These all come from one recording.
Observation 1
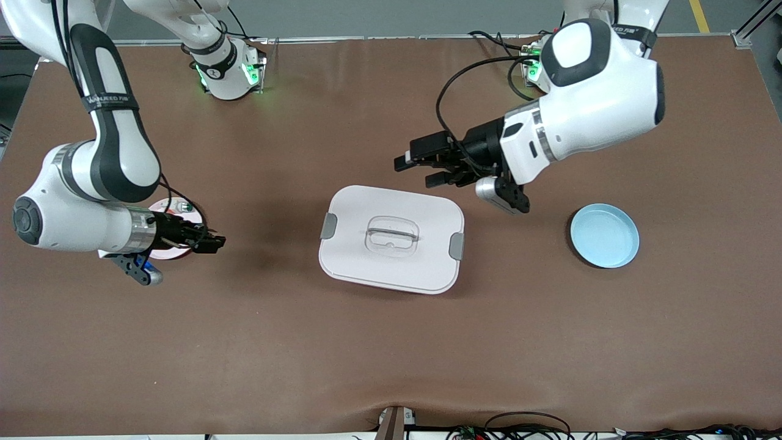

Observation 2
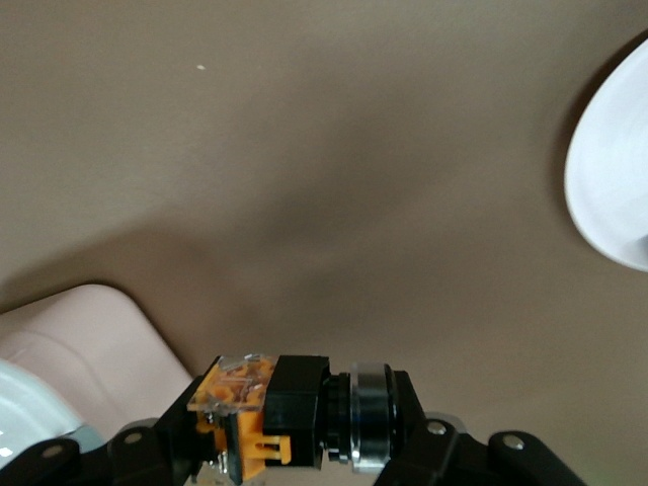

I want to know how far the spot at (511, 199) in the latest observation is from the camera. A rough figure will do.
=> Around 302 millimetres.
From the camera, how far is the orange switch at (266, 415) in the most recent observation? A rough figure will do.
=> Around 117 millimetres.
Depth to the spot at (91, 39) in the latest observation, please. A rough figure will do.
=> Around 294 millimetres.
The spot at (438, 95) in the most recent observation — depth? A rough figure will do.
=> Around 275 millimetres.
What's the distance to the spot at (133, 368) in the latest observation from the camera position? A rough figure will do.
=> Around 370 millimetres.
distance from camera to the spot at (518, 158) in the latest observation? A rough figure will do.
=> Around 287 millimetres.
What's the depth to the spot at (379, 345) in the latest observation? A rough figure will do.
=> Around 392 millimetres.
